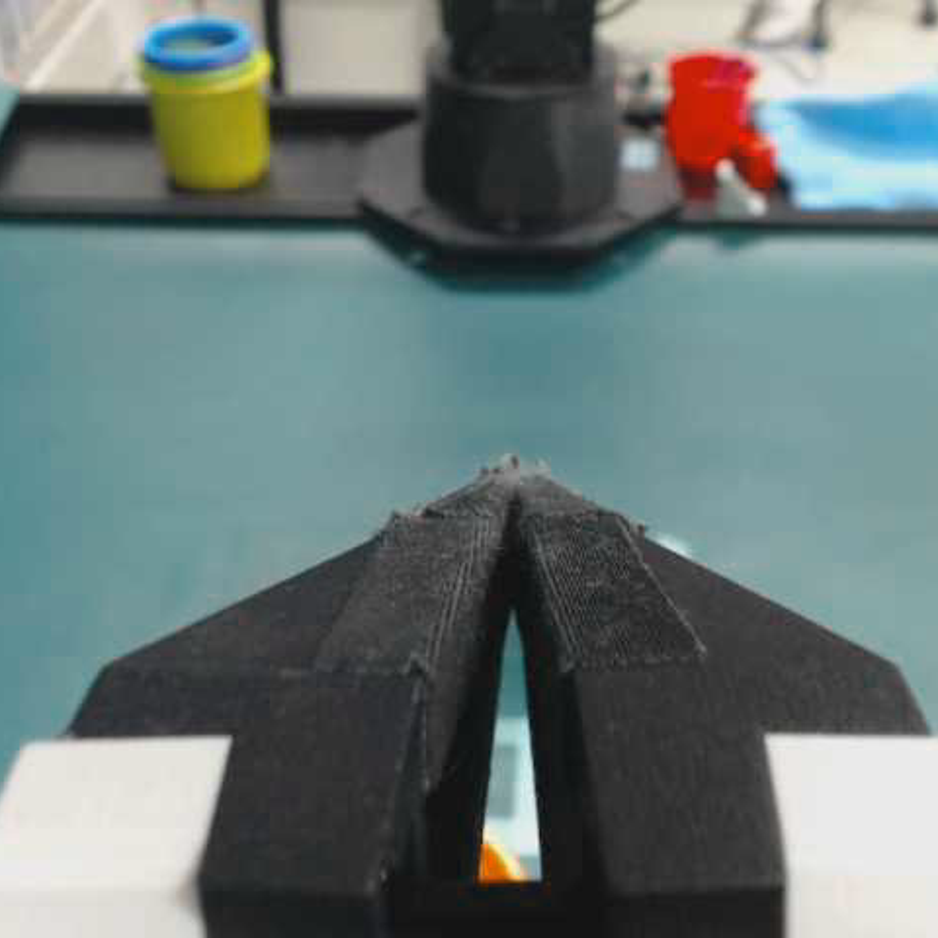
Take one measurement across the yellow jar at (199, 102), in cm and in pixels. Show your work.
Physical span ≈ 8.8 cm
Opposite edges: (151, 102), (268, 102)
Apparent span = 268 - 151 = 117 px
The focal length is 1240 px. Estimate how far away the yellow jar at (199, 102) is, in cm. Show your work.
Distance from the camera = focal length × physical span / apparent span = 1240 × 8.8 / 117 = 93.3 cm
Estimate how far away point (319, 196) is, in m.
0.951
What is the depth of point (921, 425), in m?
0.672
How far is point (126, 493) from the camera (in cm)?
60.4
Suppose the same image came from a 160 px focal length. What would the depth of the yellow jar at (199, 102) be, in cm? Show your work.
Distance from the camera = focal length × physical span / apparent span = 160 × 8.8 / 117 = 12.0 cm
